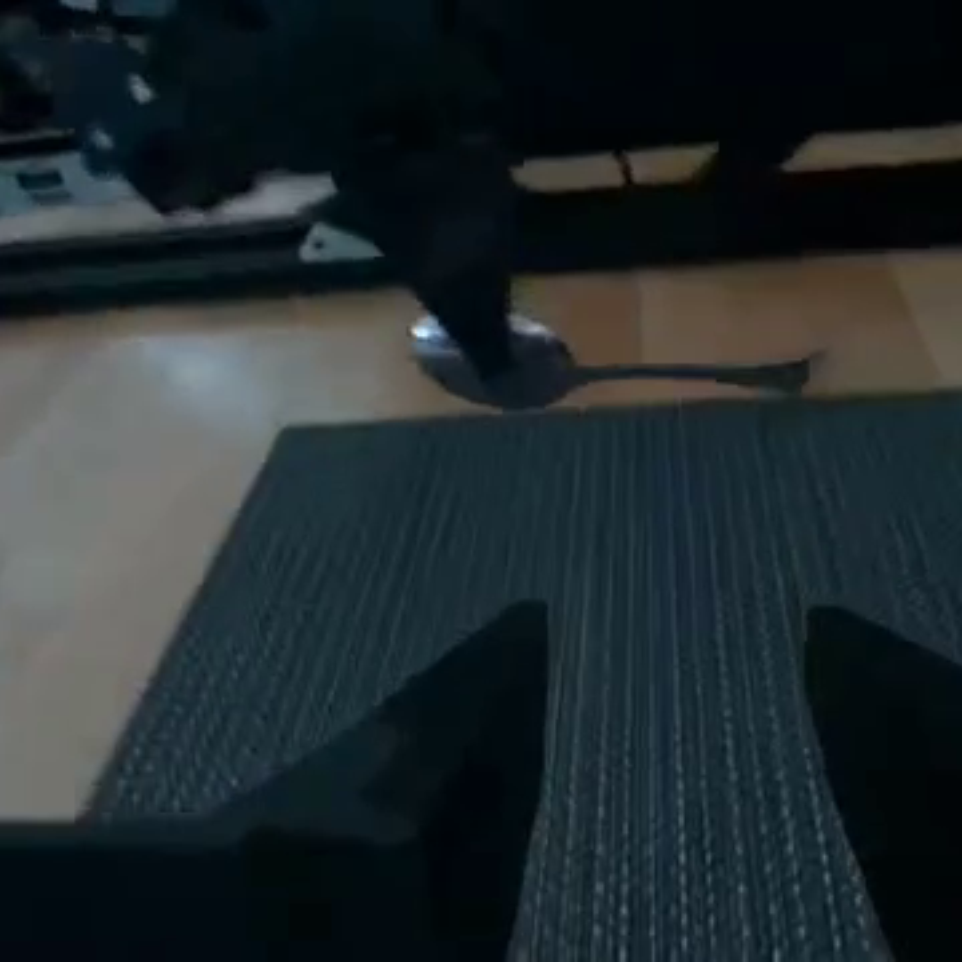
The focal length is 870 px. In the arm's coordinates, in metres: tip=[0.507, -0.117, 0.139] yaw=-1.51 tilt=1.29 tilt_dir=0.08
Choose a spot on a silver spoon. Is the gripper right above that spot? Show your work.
Silver spoon: pixel (615, 372)
Where the gripper would land: below the picture
Error right in the picture ≈ -0.010 m
Error up in the picture ≈ 0.280 m
Picture right, in the arm's axes = (cos(yaw), sin(yaw)) = (cos(-1.51), sin(-1.51)) = (0.061, -0.998)
Picture up, in the arm's axes = (-sin(yaw), cos(yaw)) = (0.998, 0.061)
Move = error right × picture right + error up × picture up = -0.010 × (0.061, -0.998) + 0.280 × (0.998, 0.061) = (0.279, 0.027) m
Target = tip + move = (0.507, -0.117) + (0.279, 0.027) = (0.786, -0.090) m
Distance to move = √(0.279² + 0.027²) = 0.280 m
Lined up (within 0.02 m)? 0.280 ≥ 0.02, so no
